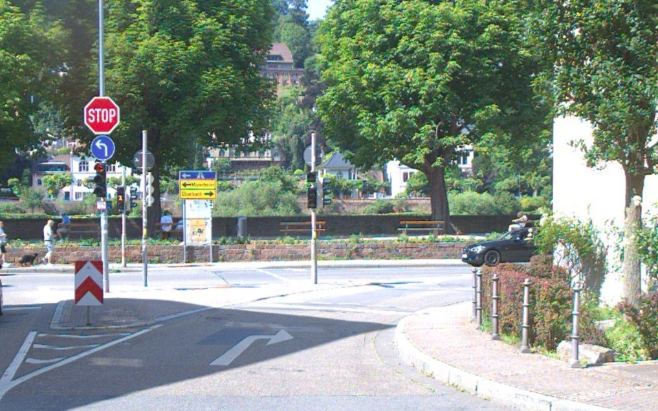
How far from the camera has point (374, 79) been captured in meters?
49.1

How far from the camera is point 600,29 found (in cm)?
1423

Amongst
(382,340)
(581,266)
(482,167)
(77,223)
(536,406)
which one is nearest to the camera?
(536,406)

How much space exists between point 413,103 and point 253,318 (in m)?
36.4

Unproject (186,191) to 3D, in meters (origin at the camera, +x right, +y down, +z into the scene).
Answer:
(-5.80, -0.53, 42.30)

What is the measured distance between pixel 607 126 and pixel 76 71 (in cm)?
3268

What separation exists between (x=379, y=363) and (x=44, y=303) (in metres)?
12.7

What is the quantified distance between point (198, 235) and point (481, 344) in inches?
1159

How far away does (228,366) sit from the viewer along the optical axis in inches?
523

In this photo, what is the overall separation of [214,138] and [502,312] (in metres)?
36.4

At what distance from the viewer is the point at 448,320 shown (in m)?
18.2

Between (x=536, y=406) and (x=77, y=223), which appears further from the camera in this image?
(x=77, y=223)

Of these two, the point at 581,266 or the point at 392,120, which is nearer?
the point at 581,266

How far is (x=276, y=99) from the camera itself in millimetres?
47175

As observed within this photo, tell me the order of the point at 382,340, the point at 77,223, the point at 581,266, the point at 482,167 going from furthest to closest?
the point at 482,167
the point at 77,223
the point at 581,266
the point at 382,340

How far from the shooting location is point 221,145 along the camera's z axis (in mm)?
50466

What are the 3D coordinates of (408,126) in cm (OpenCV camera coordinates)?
(363, -345, 4869)

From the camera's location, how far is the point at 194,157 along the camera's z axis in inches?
1658

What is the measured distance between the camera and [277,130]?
46230 mm

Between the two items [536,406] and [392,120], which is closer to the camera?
[536,406]

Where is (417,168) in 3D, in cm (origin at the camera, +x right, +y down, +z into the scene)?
(442, -175, 5286)

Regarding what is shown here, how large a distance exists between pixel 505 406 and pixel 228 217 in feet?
139

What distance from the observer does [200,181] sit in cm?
4240
